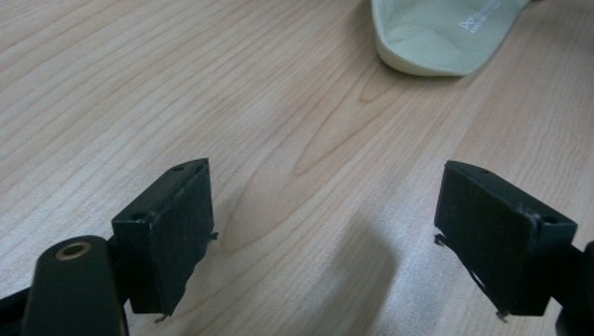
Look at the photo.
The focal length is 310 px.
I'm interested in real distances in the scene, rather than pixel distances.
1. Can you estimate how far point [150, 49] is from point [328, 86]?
around 8.1 cm
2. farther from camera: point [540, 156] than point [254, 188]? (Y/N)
Y
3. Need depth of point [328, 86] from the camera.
around 14.2 cm
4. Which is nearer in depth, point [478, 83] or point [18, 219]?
point [18, 219]
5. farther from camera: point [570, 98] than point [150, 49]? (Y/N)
Y
